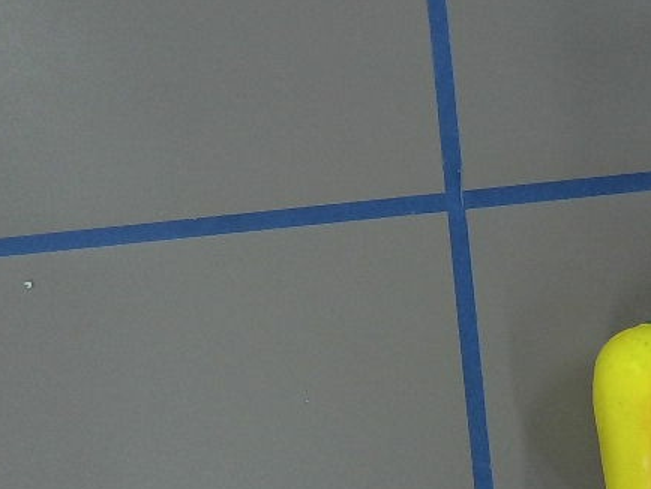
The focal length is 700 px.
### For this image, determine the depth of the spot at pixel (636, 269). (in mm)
Approximately 360 millimeters.

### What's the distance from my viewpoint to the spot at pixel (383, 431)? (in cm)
It's about 36.5 centimeters away.

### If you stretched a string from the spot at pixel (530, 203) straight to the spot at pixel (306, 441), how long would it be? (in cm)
Around 17.3 centimeters, point to point.

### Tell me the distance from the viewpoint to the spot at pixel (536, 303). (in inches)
That's 14.3 inches.

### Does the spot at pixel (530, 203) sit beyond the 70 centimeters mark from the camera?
no

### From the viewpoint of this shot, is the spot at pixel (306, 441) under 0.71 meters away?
yes

